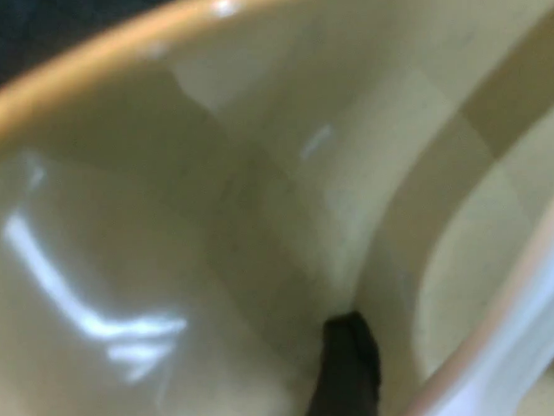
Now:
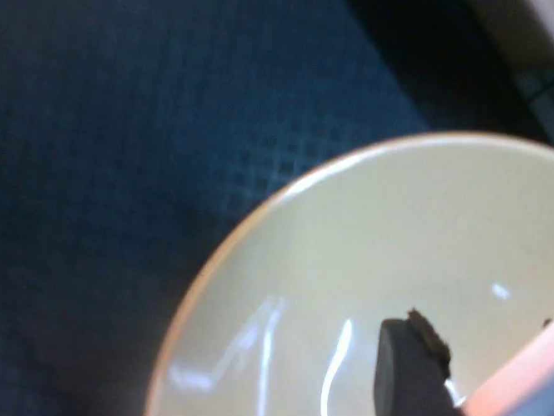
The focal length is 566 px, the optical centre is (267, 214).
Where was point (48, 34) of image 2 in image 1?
out of view
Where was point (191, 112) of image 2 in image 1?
out of view
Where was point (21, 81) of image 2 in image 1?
out of view
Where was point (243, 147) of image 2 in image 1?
out of view
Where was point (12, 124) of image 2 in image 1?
out of view
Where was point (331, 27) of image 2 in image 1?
out of view
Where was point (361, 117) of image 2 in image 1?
out of view
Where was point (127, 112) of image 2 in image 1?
out of view
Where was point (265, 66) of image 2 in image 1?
out of view
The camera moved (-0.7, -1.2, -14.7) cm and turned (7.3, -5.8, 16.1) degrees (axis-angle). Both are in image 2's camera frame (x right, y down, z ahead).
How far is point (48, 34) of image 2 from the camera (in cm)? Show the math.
Match in image 1: out of view, so can't triangulate
Estimated depth: about 26.5 cm
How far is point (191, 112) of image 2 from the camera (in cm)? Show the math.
Match in image 1: out of view, so can't triangulate
Estimated depth: about 27.2 cm
